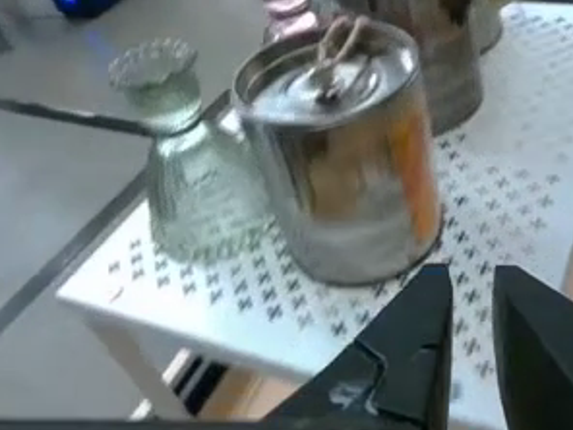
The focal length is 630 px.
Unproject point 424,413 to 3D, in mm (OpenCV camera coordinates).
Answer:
(13, 19, 58)

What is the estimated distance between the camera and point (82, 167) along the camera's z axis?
100.74 inches

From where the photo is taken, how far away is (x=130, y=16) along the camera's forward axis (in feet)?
11.611

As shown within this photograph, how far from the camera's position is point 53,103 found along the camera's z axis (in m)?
2.997

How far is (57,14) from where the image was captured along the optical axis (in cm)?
377.9

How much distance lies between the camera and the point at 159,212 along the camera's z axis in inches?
13.05

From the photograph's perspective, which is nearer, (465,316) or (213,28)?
(465,316)

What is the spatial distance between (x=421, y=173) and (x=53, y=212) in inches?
89.51

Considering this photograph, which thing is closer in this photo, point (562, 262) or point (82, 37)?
point (562, 262)

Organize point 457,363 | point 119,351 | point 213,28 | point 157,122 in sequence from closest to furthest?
point 457,363
point 157,122
point 119,351
point 213,28

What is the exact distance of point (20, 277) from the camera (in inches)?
84.80

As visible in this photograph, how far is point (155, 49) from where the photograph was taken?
0.311 meters

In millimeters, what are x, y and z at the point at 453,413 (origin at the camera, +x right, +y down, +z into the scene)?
(65, 78, 241)

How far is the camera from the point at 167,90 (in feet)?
0.980

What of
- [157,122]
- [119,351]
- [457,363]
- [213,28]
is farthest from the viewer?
[213,28]

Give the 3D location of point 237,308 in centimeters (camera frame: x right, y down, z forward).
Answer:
(-2.2, 4.5, 31.5)

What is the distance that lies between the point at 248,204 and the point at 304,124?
97 mm

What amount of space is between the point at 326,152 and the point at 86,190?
2.289 m

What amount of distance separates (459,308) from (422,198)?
5.3 cm

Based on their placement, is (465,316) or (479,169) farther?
(479,169)

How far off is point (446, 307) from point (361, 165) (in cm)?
17.3

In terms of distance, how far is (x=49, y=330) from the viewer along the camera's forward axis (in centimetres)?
193.7

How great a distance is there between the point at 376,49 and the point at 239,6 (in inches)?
126.17
